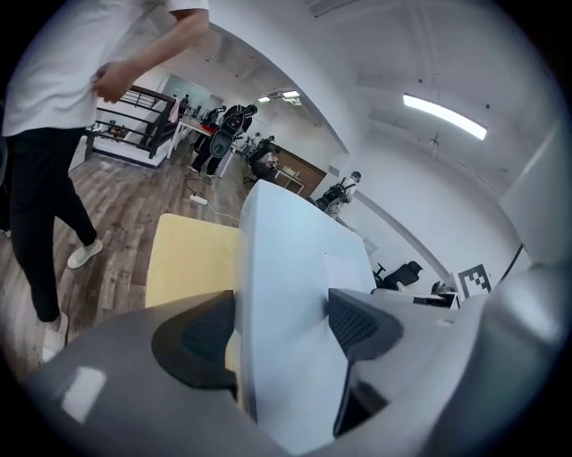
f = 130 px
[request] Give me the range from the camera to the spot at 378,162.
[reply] 9 ft
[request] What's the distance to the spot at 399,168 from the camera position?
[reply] 8 ft
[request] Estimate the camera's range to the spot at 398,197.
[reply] 8 ft
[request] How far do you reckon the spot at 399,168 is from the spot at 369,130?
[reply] 4 ft
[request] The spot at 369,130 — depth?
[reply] 9 ft
